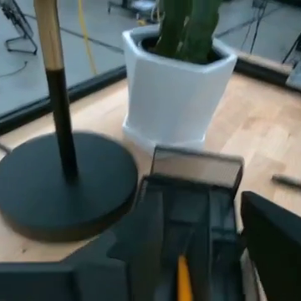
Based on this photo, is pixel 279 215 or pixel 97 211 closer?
pixel 279 215

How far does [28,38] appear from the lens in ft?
9.92

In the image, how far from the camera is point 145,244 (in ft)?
0.23

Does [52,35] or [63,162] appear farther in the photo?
[63,162]

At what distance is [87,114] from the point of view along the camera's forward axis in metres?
0.45

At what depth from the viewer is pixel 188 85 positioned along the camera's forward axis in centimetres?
29.7

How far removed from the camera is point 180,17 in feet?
0.97

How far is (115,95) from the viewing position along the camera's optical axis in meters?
0.51

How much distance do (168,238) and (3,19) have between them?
390.2 centimetres

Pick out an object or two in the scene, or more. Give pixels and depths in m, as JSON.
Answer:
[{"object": "pencil", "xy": [183, 280], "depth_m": 0.204}]

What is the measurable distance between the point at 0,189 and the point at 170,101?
0.20 metres

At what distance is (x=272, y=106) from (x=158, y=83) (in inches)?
12.97

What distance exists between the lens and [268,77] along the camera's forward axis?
61.3 cm

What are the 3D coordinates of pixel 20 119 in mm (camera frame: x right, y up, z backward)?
(-182, 43, -399)

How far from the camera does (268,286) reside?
0.260ft

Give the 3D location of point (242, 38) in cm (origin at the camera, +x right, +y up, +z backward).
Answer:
(121.2, 147.8, -348.7)

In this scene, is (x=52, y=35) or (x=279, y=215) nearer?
(x=279, y=215)

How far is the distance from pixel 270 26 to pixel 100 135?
4.27 meters
